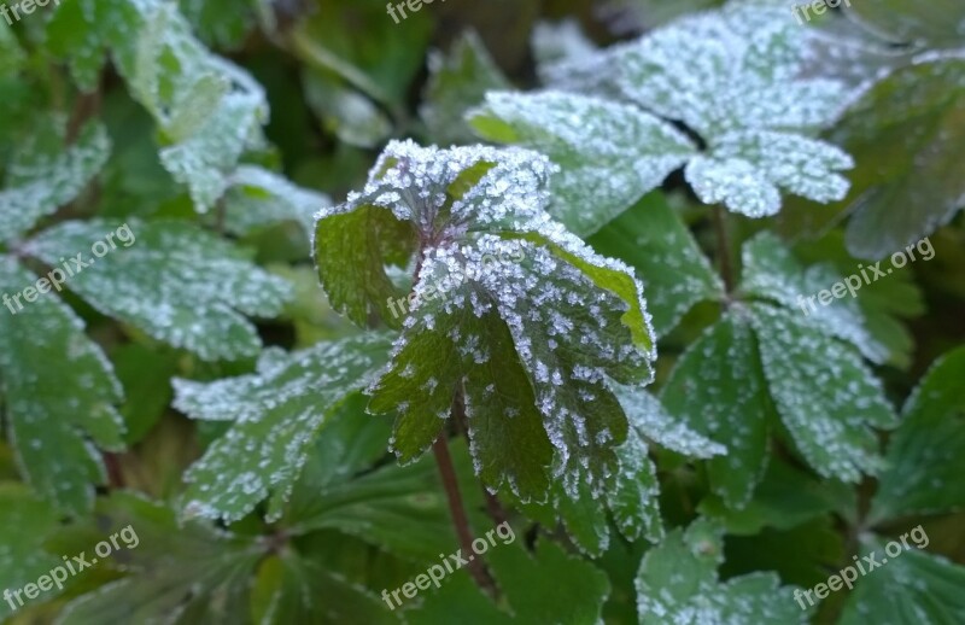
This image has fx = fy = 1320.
Checking: how far is the green plant stem at (461, 514) from my camera right now? Answer: 207 mm
Checking: how far is the green leaf at (180, 290) from my camera right now? Answer: 236 mm
Checking: how far is the point at (451, 287) from my camera right now? Answer: 174 mm
